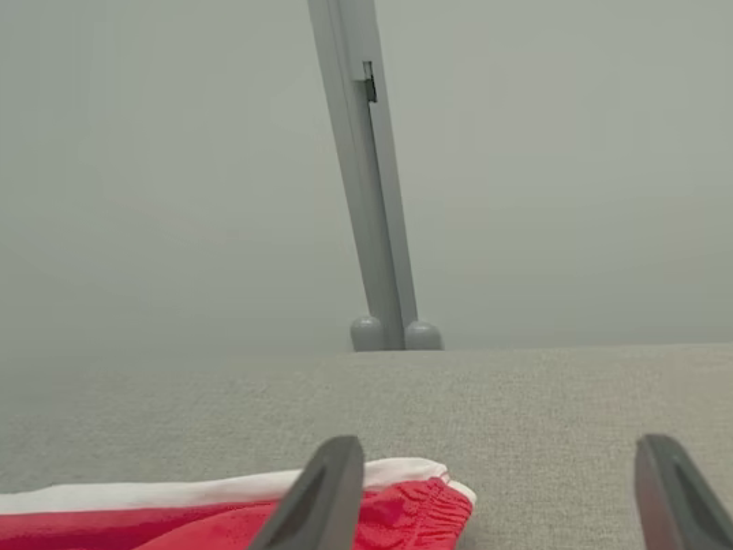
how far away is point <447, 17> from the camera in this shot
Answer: The depth is 63.1 centimetres.
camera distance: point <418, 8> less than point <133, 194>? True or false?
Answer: True.
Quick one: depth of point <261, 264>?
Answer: Looks like 79.5 centimetres.
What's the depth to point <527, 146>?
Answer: Its depth is about 65.5 centimetres.
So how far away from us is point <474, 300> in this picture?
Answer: 73.6 centimetres or so.
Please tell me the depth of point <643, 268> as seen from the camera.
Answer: 66.9 centimetres or so.
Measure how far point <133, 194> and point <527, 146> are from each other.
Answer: It comes to 42.2 centimetres.
